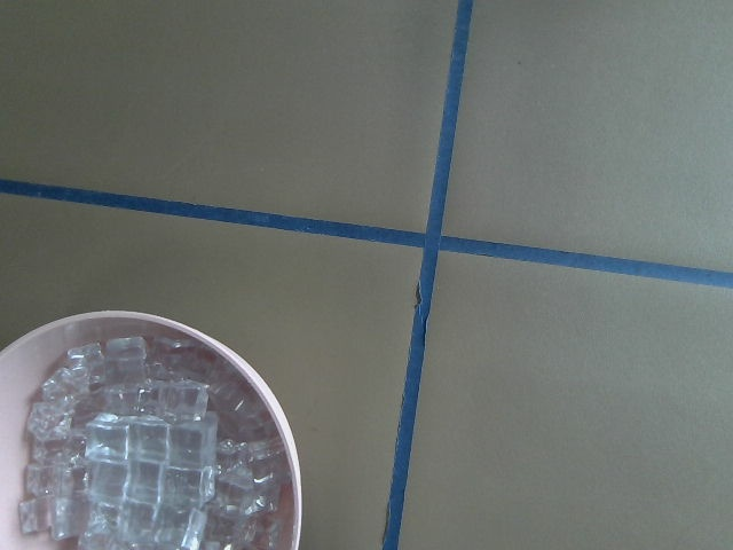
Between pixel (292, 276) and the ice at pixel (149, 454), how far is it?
about 14.3 cm
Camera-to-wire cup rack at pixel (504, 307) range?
can't see any wire cup rack
